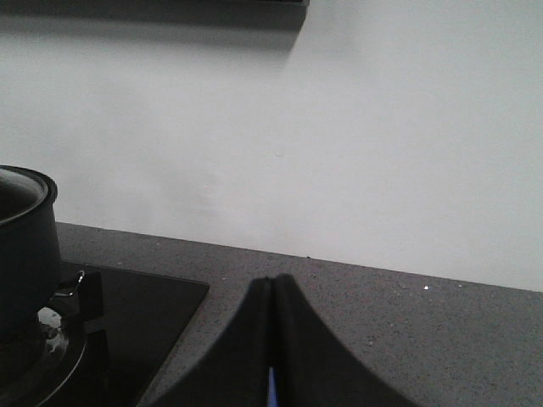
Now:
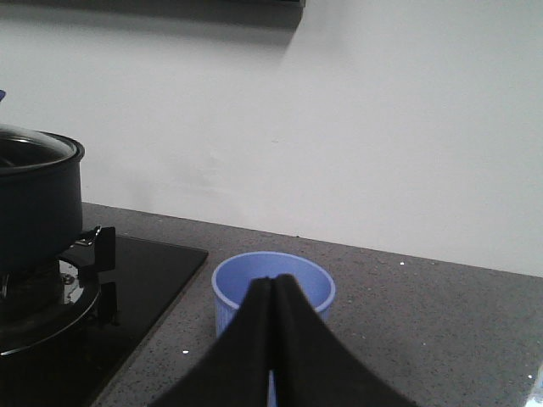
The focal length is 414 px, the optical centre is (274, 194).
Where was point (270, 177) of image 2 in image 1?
[276, 194]
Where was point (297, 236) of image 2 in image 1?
[307, 257]
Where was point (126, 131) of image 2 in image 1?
[116, 147]
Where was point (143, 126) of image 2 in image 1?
[134, 142]
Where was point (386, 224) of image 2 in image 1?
[406, 242]
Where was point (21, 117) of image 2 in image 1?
[2, 136]
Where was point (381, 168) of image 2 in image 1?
[400, 182]
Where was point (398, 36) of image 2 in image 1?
[417, 33]
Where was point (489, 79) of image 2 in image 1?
[524, 80]
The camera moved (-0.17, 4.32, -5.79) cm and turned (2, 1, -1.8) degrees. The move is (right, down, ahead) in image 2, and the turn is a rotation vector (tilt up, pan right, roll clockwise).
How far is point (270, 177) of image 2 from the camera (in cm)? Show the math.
Same point in image 1: (276, 194)
Lens distortion: small
With the camera's turn undone = (276, 194) rotated by (-2, -1, 1.8) degrees = (269, 208)
Disparity in y = 208 - 177 = 31 px
Pixels from centre = 208 - 194 = 14 px
Depth = (focal length * move down - pixels from centre * move ahead) / disparity = (414 * 4.32 - 14 * (-5.79)) / 31 = (1788.48 - (-81.06)) / 31 = 1869.54 / 31 = 60.3 cm
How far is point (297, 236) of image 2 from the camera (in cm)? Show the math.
Same point in image 1: (307, 257)
Lens distortion: small
With the camera's turn undone = (307, 257) rotated by (-2, -1, 1.8) degrees = (298, 273)
Disparity in y = 273 - 236 = 37 px
Pixels from centre = 273 - 194 = 79 px
Depth = (focal length * move down - pixels from centre * move ahead) / disparity = (414 * 4.32 - 79 * (-5.79)) / 37 = (1788.48 - (-457.41)) / 37 = 2245.89 / 37 = 60.7 cm
